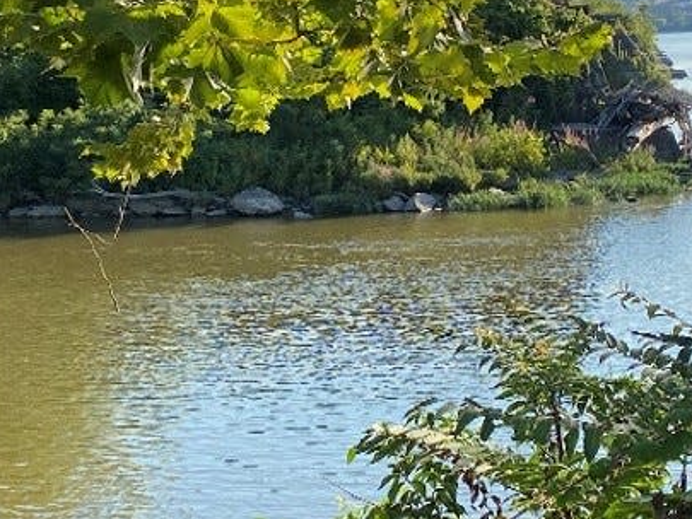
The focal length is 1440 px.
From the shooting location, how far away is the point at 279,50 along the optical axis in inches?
96.7

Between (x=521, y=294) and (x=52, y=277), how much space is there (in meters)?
7.86

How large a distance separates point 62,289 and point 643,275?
8.59 metres

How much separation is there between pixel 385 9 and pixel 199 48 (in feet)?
1.44

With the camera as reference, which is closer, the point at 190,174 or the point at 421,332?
the point at 421,332

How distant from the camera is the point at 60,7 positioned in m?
2.43

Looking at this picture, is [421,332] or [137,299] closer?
[421,332]

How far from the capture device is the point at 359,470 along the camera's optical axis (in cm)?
1108

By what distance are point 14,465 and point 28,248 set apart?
48.6 ft

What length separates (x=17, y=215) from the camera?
102 ft

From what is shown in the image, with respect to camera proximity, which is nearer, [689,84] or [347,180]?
[347,180]

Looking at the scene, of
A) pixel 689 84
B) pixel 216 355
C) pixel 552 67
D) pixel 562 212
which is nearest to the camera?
pixel 552 67

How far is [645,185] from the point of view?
31220 millimetres

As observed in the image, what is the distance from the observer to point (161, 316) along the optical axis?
1887cm

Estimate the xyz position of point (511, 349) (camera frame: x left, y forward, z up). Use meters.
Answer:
(-0.48, 4.16, -0.26)

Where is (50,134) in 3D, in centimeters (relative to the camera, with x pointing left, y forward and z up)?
(626, 3052, 266)

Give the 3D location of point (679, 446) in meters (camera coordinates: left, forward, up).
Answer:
(-0.70, 3.05, -0.39)

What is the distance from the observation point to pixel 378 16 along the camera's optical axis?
2.54 meters

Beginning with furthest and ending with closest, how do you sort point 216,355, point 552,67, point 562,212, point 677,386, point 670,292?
point 562,212
point 670,292
point 216,355
point 677,386
point 552,67

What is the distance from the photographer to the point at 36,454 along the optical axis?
12.4 metres

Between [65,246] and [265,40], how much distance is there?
80.9 ft

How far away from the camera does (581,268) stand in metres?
21.6

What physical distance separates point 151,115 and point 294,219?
25.6 meters
